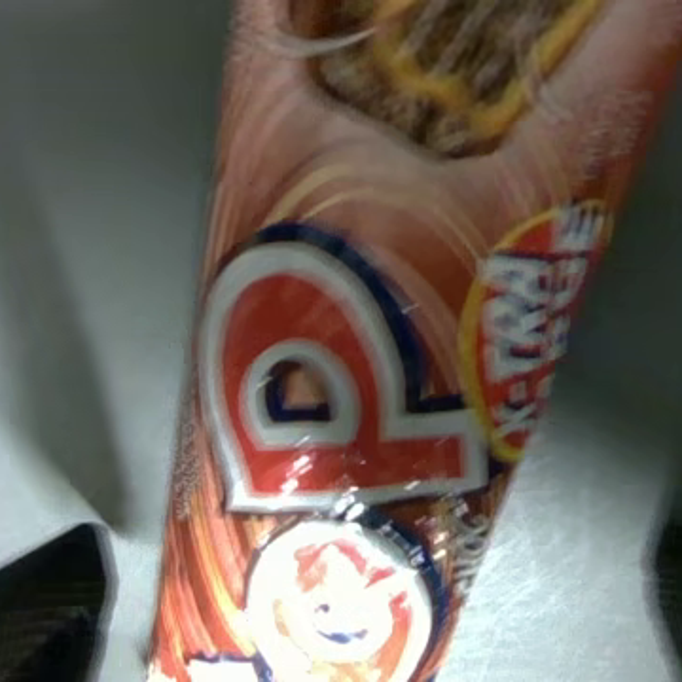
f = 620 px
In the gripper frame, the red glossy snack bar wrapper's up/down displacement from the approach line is 6.6 centimeters up.
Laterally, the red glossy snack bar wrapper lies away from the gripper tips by 0.6 centimeters to the right.
